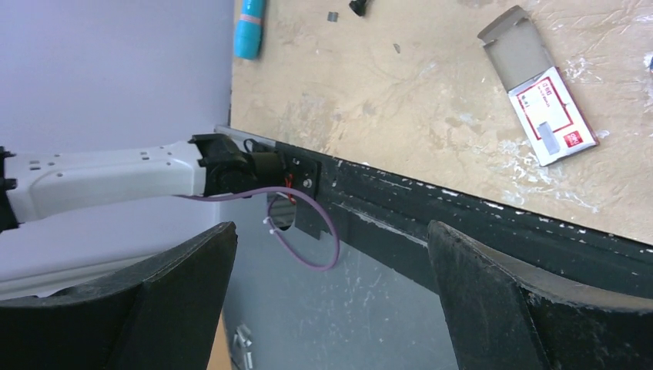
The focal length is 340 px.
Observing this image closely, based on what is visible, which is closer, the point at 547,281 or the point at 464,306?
the point at 547,281

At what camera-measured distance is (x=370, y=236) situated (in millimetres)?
425

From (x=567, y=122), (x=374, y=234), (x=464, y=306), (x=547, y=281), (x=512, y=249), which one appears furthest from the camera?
(x=374, y=234)

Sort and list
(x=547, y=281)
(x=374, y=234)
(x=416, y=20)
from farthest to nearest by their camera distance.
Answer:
(x=374, y=234)
(x=416, y=20)
(x=547, y=281)

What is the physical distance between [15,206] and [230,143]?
0.244 m

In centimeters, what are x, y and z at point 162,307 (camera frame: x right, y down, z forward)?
(-4.5, 3.1, 8.8)

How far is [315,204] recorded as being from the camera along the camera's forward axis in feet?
1.615

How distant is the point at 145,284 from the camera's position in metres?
0.082

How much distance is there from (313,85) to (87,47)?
429 millimetres

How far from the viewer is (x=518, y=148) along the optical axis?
29.0 centimetres

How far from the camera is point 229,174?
45.9cm

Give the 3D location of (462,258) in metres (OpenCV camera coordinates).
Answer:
(0.043, 0.023, 0.110)

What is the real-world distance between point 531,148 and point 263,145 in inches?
17.15

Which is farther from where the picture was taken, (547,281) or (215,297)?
(215,297)

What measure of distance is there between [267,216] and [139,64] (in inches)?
15.40

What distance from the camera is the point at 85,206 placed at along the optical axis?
37.4 cm

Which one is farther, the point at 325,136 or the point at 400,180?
the point at 325,136

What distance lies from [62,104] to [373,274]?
2.011 ft

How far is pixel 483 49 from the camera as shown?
0.305 meters

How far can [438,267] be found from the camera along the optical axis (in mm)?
135

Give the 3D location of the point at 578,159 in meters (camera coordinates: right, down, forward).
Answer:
(0.191, -0.023, 0.257)

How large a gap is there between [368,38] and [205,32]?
45.3 centimetres

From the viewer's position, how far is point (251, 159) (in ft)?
1.671
